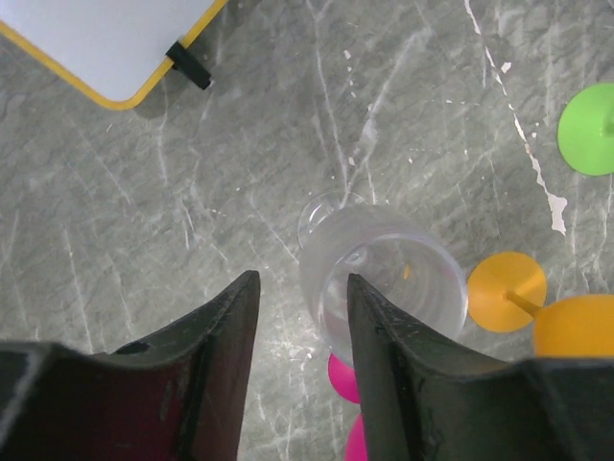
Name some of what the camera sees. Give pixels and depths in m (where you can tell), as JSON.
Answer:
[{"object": "whiteboard", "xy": [96, 42], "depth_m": 0.239}, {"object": "clear wine glass", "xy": [394, 279]}]

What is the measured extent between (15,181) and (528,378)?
0.373 metres

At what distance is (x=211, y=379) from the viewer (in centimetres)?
7.6

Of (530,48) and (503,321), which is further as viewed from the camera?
(503,321)

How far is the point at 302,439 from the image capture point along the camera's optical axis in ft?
1.153

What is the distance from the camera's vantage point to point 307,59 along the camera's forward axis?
293 mm

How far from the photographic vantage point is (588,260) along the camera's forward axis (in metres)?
0.330

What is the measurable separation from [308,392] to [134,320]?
0.549 feet

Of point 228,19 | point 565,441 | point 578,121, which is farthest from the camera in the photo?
point 578,121

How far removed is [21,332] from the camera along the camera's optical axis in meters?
0.323

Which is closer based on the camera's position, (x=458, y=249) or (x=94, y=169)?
(x=94, y=169)

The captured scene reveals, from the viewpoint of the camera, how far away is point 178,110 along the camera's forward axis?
0.296 meters

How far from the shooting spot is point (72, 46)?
0.771 feet

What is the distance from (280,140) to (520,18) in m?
0.212

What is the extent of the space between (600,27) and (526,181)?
130 mm

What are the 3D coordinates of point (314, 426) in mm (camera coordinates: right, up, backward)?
(8, -181, -350)

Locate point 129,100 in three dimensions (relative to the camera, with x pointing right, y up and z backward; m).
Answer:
(-0.125, 0.094, -0.264)

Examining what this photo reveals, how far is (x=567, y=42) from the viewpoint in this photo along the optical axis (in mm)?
298
